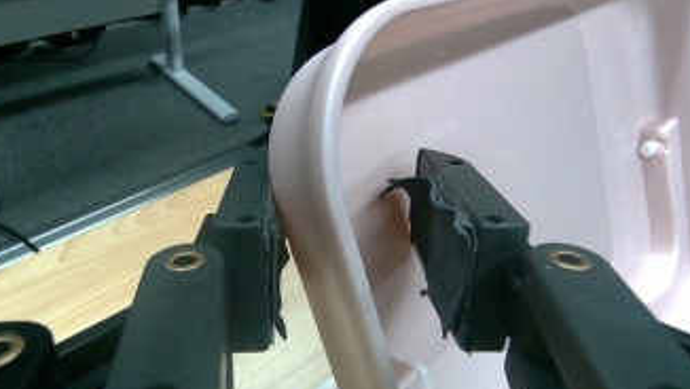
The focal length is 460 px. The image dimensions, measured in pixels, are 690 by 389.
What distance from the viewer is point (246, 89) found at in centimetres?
178.1

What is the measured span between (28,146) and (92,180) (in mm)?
272

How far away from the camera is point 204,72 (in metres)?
1.82

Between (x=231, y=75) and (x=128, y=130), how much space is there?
0.52 metres

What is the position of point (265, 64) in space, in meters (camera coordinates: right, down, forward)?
(-0.342, -0.557, 1.955)

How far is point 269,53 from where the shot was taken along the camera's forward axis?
202.6cm

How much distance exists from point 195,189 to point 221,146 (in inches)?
45.01

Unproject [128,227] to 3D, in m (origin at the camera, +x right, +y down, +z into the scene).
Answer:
(-0.173, 0.026, 0.355)

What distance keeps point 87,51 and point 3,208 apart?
90.0 centimetres

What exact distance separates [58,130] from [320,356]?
149.4 cm

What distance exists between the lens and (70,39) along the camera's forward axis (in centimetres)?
178.6

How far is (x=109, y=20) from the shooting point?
149.2 centimetres

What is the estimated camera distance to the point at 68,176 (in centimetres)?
129.6

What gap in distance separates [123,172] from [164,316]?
4.721 ft

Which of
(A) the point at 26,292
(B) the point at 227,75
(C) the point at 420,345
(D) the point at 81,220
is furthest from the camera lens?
(B) the point at 227,75

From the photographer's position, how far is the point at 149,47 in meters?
1.91

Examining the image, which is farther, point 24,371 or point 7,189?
point 7,189

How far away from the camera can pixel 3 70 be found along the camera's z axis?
64.08 inches

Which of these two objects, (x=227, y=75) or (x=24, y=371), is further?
(x=227, y=75)

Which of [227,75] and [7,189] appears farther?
[227,75]

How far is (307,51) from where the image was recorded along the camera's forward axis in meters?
1.40

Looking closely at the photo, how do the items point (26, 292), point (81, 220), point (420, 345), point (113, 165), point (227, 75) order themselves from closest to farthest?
point (420, 345) < point (26, 292) < point (81, 220) < point (113, 165) < point (227, 75)

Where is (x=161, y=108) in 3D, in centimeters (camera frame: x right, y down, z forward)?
(-65.4, -30.6, 160.4)
